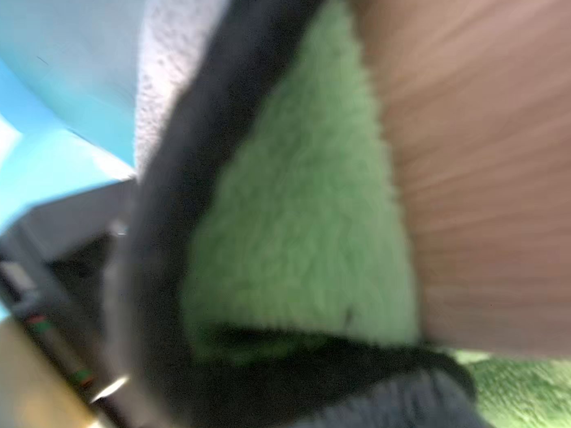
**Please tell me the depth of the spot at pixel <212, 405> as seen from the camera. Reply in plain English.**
The camera is 6.4 centimeters from the spot at pixel <212, 405>.

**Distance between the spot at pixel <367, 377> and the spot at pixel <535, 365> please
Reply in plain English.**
About 6.2 centimeters.

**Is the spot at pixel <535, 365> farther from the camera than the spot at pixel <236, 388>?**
yes

